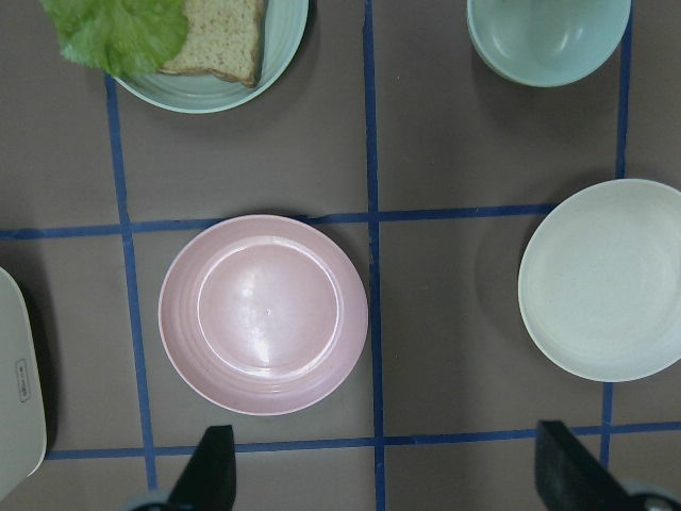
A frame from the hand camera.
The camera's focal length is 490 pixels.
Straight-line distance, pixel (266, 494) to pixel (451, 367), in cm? The distance is about 23.4 centimeters.
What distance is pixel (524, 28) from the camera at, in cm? 41.5 centimeters.
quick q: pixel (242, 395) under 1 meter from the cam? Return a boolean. True
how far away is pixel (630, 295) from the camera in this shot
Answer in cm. Close to 47.3 centimeters.
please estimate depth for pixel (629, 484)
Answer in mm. Estimated at 525 millimeters.
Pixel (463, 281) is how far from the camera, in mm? The depth is 470 millimeters.
